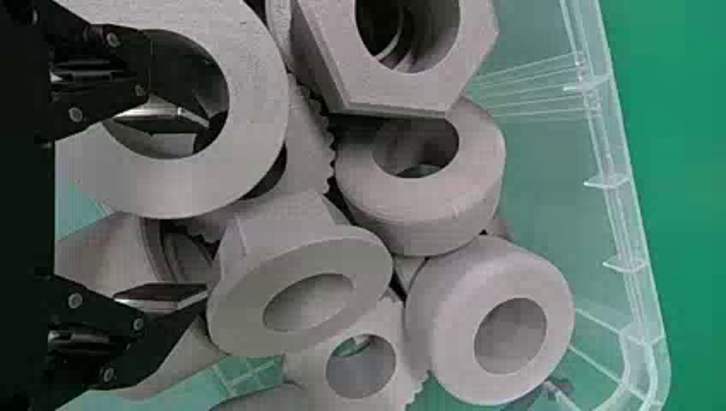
<question>Is the surface at <708, 256> in excess of 300 mm from the lens?
[A] Yes
[B] No</question>
<answer>A</answer>
<question>By what amount is the surface at <483, 314> deeper than the surface at <302, 21>?
[A] 10 mm
[B] 21 mm
[C] 44 mm</question>
<answer>C</answer>
<question>depth from camera for the surface at <428, 382>
[A] 1585 mm
[B] 504 mm
[C] 285 mm
[D] 894 mm</question>
<answer>C</answer>
<question>Can you tell me which is farther away, the surface at <247, 293> or the surface at <502, 165>?
[A] the surface at <247, 293>
[B] the surface at <502, 165></question>
<answer>B</answer>
<question>Is the surface at <704, 125> out past 200 mm from the camera?
[A] Yes
[B] No</question>
<answer>A</answer>
<question>How far are the surface at <704, 125> and the surface at <502, 165> from each other?
[A] 316 mm
[B] 490 mm</question>
<answer>A</answer>
<question>Not the pixel distance, the real one: how far is the surface at <708, 256> from the surface at <428, 382>?
[A] 355 mm
[B] 107 mm
[C] 195 mm
[D] 647 mm</question>
<answer>A</answer>
